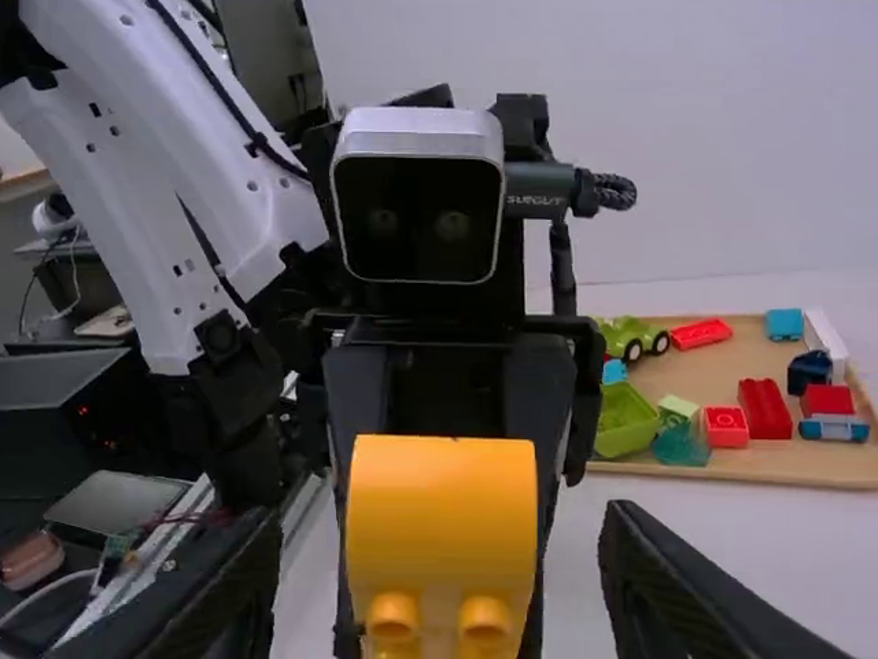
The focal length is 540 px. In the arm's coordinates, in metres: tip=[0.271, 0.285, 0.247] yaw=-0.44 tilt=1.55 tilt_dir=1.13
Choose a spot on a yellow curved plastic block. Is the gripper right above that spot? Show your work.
Yellow curved plastic block: at (442, 515)
Going straight down, the gripper lands at: (444, 533)
Error right in the image: about 0.001 m
Error up in the image: about -0.005 m, ignoring height (the point only appears above the landing spot because of the viewpoint)
Image right, in the arm's axes = (cos(yaw), sin(yaw)) = (cos(-0.44), sin(-0.44)) = (0.905, -0.426)
Image up, in the arm's axes = (-sin(yaw), cos(yaw)) = (0.426, 0.905)
Move = error right * image right + error up * image up = 0.001 * (0.905, -0.426) + (-0.005) * (0.426, 0.905) = (-0.001, -0.005) m
Goal = tip + move = (0.271, 0.285) + (-0.001, -0.005) = (0.270, 0.280) m
Length of the move = sqrt((-0.001)^2 + (-0.005)^2) = 0.005 m
Lined up (within 0.02 m)? 0.005 < 0.02, so yes
